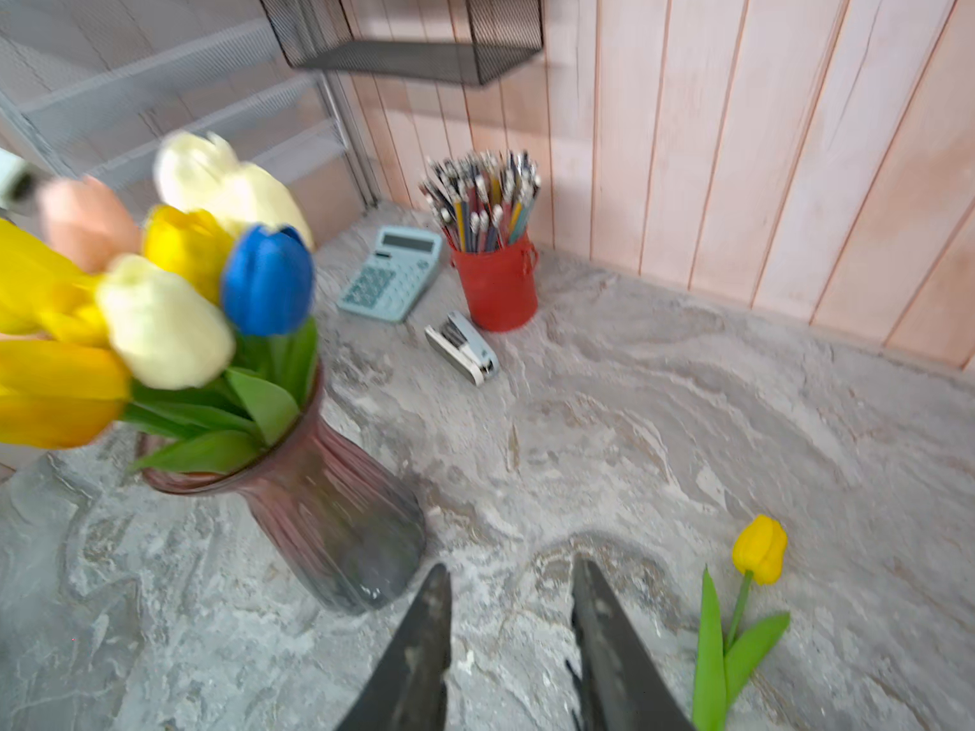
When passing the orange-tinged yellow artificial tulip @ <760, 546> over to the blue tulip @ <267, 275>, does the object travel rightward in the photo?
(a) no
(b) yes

a

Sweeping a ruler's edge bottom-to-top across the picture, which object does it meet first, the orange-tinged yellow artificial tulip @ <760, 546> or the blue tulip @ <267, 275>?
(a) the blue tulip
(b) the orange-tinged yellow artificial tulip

b

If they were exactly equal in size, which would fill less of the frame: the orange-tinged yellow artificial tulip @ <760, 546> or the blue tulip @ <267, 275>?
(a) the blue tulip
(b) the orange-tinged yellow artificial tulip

b

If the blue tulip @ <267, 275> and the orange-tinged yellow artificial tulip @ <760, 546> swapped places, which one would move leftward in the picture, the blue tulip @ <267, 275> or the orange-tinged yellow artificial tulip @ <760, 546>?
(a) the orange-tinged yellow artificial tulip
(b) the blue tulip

a

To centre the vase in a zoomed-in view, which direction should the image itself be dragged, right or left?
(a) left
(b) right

b

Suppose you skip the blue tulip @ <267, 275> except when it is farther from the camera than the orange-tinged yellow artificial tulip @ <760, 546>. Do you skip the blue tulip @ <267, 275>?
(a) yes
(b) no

a

